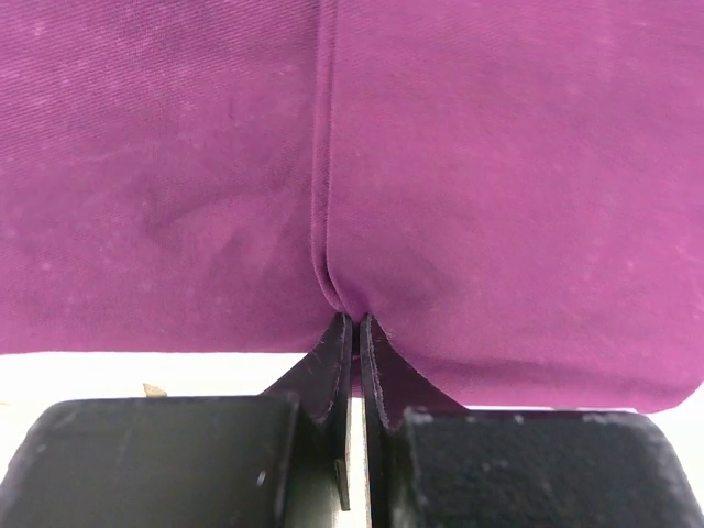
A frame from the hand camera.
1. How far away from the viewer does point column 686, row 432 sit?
Around 216 mm.
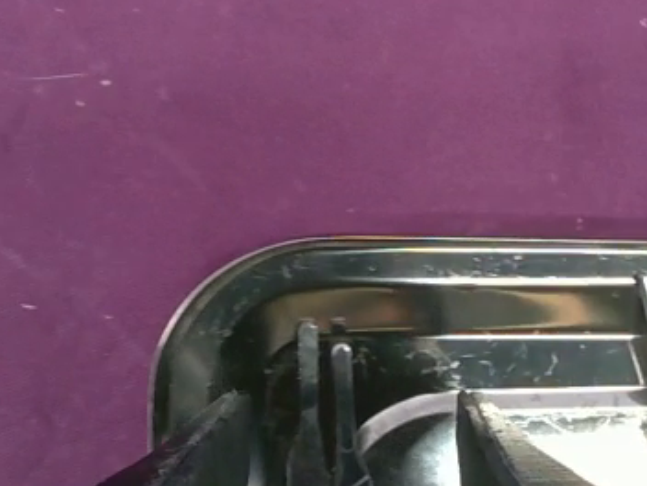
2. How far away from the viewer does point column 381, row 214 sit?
Around 152 mm.
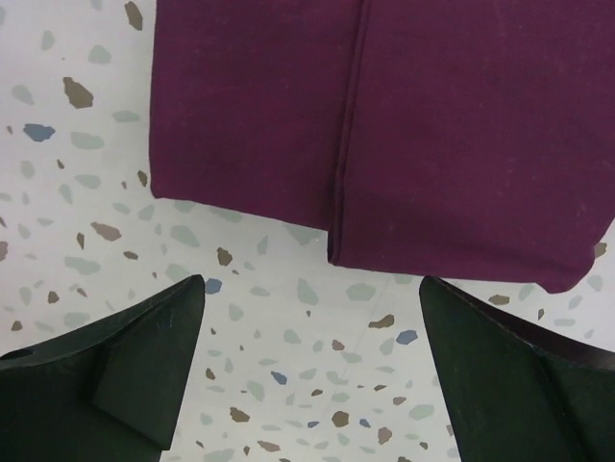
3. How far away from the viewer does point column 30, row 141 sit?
Around 233 mm.
